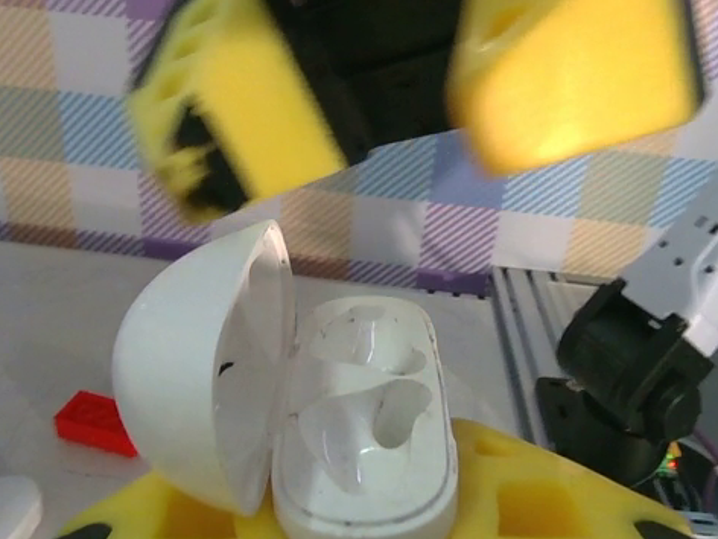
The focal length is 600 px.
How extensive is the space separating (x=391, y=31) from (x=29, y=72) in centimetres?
65.8

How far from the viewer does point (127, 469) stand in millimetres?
431

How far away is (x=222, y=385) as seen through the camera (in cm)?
6.2

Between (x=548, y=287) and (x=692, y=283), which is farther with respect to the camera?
(x=548, y=287)

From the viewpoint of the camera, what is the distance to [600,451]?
0.42 meters

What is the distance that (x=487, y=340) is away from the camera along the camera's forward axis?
0.61 meters

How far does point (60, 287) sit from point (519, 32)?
0.64 m

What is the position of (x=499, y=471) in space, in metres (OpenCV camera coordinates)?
(0.016, 0.023, 0.070)

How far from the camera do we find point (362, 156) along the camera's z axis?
0.567 ft

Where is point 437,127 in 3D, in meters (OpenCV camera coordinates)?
(0.022, -0.041, 0.169)

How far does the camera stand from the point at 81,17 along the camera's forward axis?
63.3 centimetres

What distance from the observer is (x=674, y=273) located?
37.5 centimetres

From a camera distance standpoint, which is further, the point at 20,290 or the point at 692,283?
the point at 20,290

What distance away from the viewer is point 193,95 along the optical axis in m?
0.12

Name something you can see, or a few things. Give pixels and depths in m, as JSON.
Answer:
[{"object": "white charging case", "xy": [362, 437], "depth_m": 0.065}, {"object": "red brick", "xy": [96, 422], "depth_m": 0.437}]

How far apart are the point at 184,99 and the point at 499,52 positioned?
2.68 inches

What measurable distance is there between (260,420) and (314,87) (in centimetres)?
10.8

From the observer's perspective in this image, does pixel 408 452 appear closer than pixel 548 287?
Yes
